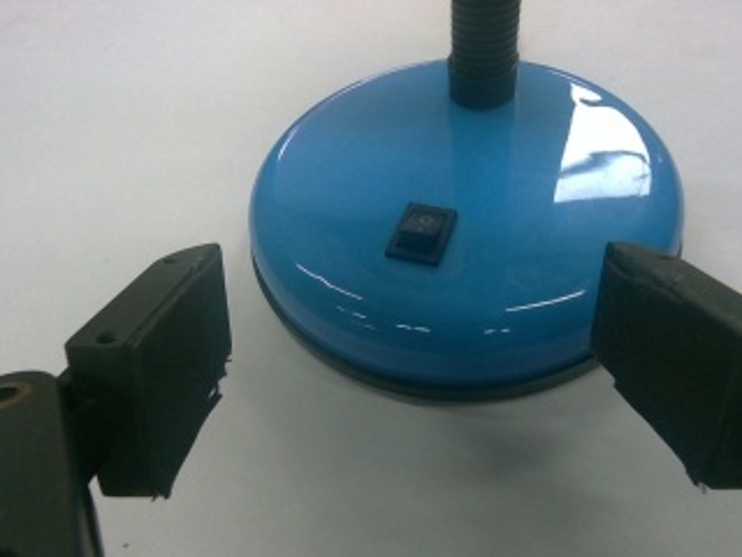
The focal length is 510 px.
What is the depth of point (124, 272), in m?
0.184
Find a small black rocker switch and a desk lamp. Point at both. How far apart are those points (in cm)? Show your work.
Small black rocker switch: pixel (420, 233), depth ≈ 14.1 cm
Desk lamp: pixel (464, 268), depth ≈ 13.7 cm
Difference across the image ≈ 1.5 cm
Depth difference = 14.1 - 13.7 = 0.4 cm
Distance = √(difference across the image² + depth difference²) = √(1.5² + 0.4²) = 1.6 cm
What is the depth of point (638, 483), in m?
0.121
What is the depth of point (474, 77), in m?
0.174
